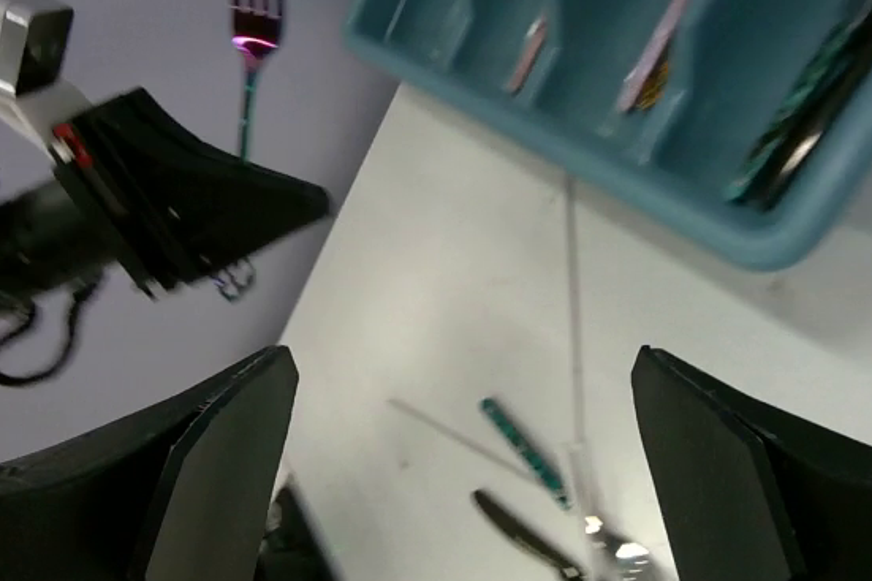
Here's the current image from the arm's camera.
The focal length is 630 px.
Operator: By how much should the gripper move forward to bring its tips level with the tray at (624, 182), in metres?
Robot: Something like 0.187 metres.
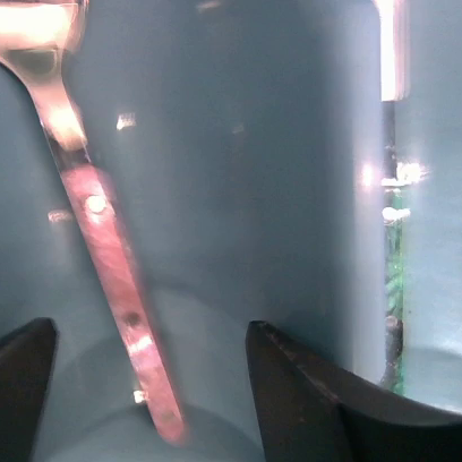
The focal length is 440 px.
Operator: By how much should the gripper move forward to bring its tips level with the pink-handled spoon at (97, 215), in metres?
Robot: Something like 0.029 metres.
